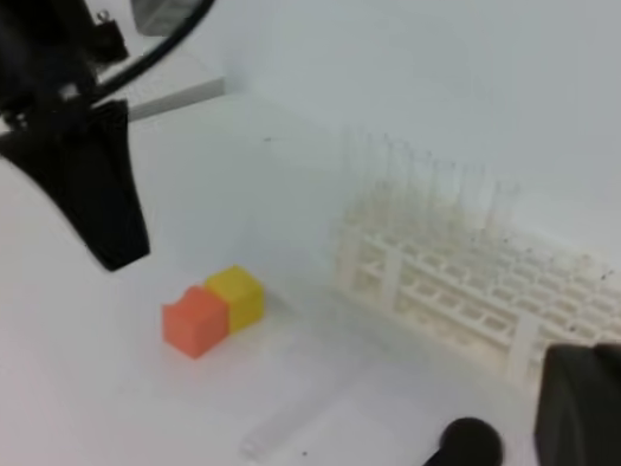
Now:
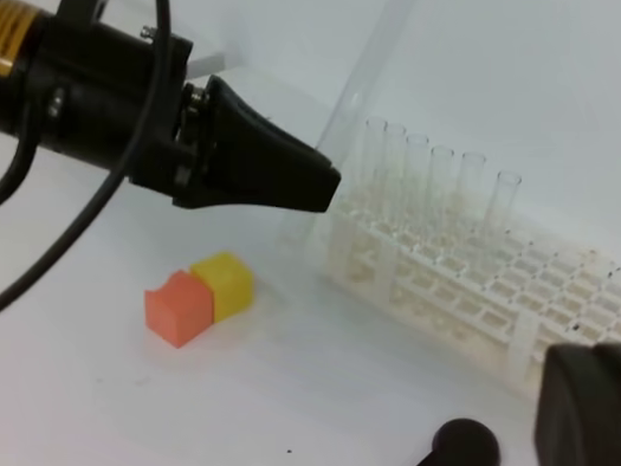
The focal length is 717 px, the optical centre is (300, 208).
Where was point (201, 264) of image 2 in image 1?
[215, 278]
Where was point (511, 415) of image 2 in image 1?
[515, 414]
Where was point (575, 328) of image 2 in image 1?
[572, 328]
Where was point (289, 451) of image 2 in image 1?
[304, 453]
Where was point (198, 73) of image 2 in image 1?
[196, 98]
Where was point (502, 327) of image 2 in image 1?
[503, 330]
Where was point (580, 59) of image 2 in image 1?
[568, 75]
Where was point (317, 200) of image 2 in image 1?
moved
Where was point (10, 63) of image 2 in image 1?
moved
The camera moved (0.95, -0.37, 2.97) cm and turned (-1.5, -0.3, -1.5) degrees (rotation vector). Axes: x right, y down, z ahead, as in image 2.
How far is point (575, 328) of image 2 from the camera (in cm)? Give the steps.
Same point in image 1: (572, 328)
Lens distortion: small
With the camera's turn undone = (572, 328) rotated by (1.5, 0.3, 1.5) degrees = (572, 316)
Disparity in y = 316 - 328 = -12 px
Pixels from centre = 316 - 208 = 108 px
Depth = (focal length * move down - pixels from centre * move ahead) / disparity = (717 * (-0.37) - 108 * 2.97) / (-12) = (-265.29 - 320.76) / (-12) = -586.05 / (-12) = 48.8 cm
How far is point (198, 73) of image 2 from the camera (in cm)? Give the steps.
Same point in image 1: (196, 98)
Lens distortion: small
With the camera's turn undone = (196, 98) rotated by (1.5, 0.3, 1.5) degrees = (203, 76)
Disparity in x = 203 - 198 = 5 px, too small to triangulate
Estimated depth ~ 100.4 cm
